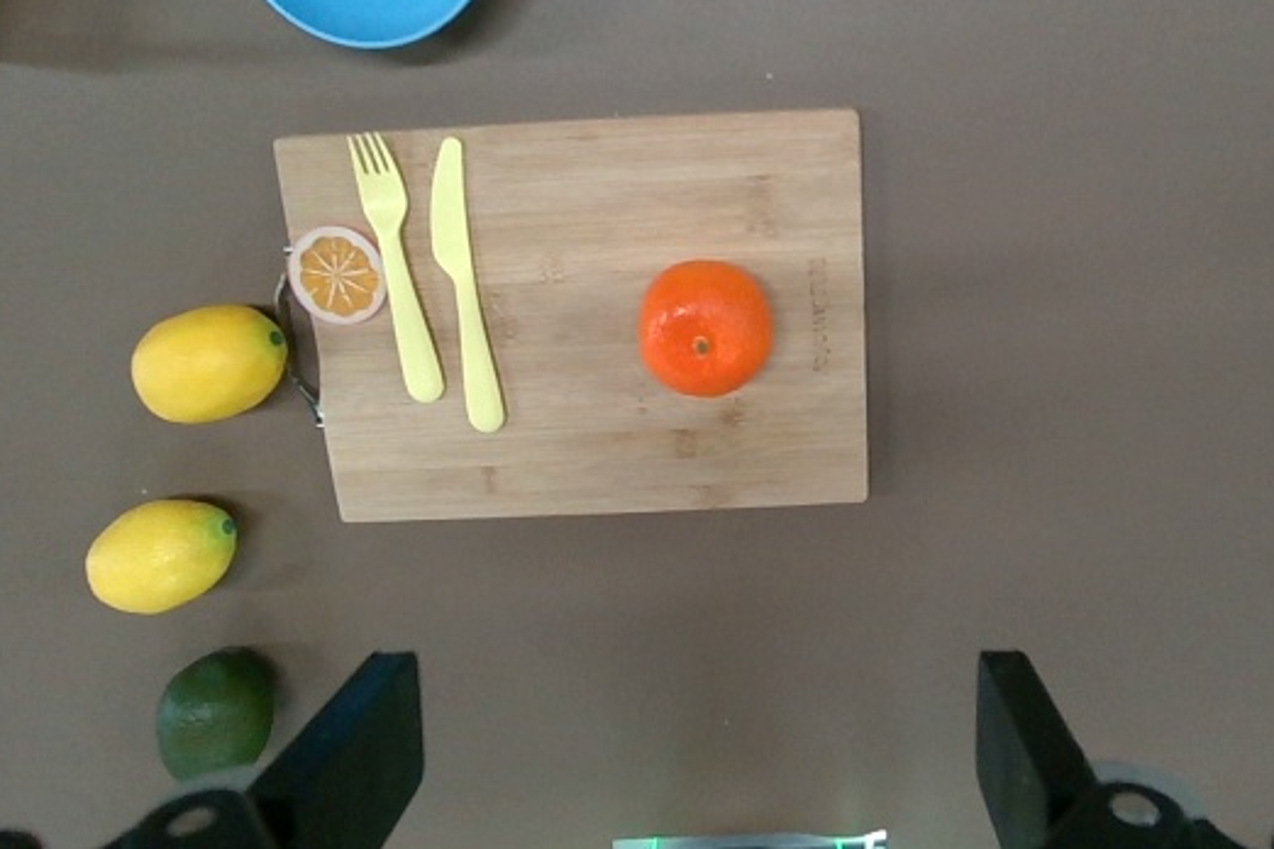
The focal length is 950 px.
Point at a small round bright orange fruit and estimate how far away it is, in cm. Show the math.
Position in the image: (708, 328)
Edges: (706, 259), (706, 396)
Apparent size = 396 - 259 = 137 px
Real size ~ 7.4 cm
Depth = focal length * real size / apparent size = 950 * 7.4 / 137 = 51.3 cm
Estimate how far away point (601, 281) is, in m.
0.549
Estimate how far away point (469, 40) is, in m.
0.527
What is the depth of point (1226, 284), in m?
0.562
